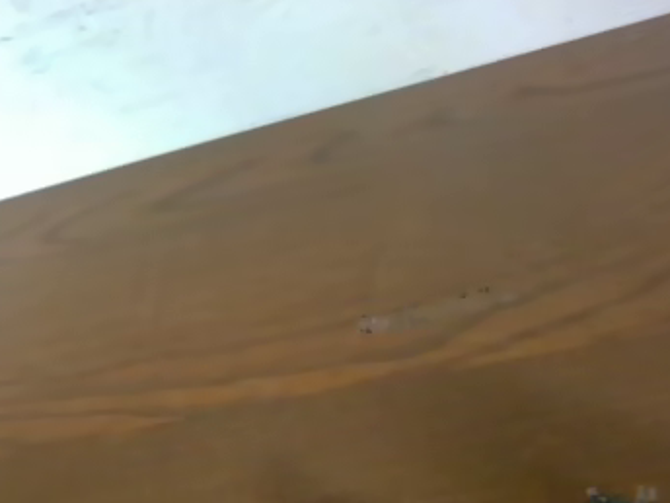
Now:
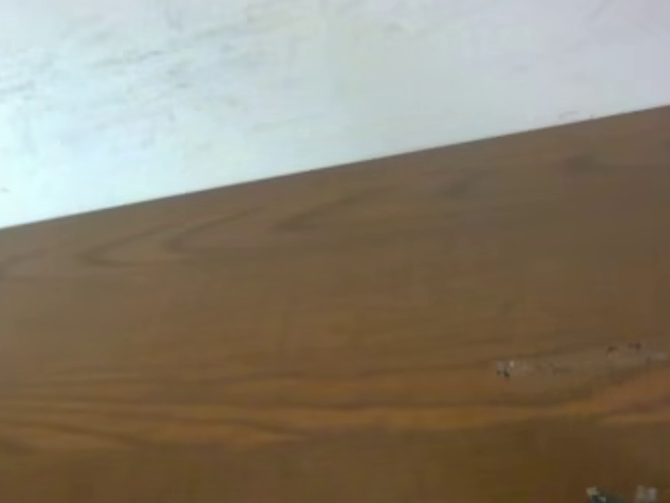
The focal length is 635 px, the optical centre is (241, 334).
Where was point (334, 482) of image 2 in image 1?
[208, 458]
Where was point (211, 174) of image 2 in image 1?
[83, 161]
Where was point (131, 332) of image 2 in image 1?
[6, 332]
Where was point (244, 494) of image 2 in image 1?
[122, 482]
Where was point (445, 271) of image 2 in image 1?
[311, 237]
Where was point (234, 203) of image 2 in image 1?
[108, 188]
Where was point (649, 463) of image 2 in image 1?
[496, 400]
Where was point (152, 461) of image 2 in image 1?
[30, 461]
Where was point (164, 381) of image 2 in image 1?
[41, 378]
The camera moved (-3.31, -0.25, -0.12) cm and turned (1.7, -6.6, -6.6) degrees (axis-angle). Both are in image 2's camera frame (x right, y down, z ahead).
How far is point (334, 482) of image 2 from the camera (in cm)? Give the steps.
In image 1: (208, 458)
Lens distortion: small
Without the rotation = (208, 458) rotated by (-1.7, 6.6, 6.6) degrees = (266, 477)
Parallax in x = 266 - 334 = -68 px
Pixels from centre = 266 - 241 = 25 px
Depth = (focal length * move right - pixels from centre * move ahead) / parallax = (635 * (-3.31) - 25 * (-0.12)) / (-68) = (-2101.85 - (-3)) / (-68) = -2098.85 / (-68) = 30.9 cm
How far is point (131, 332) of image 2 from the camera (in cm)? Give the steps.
In image 1: (6, 332)
Lens distortion: small
Without the rotation = (6, 332) rotated by (-1.7, 6.6, 6.6) degrees = (87, 329)
Parallax in x = 87 - 131 = -44 px
Pixels from centre = 87 - 241 = -154 px
Depth = (focal length * move right - pixels from centre * move ahead) / parallax = (635 * (-3.31) - (-154) * (-0.12)) / (-44) = (-2101.85 - 18.48) / (-44) = -2120.33 / (-44) = 48.2 cm
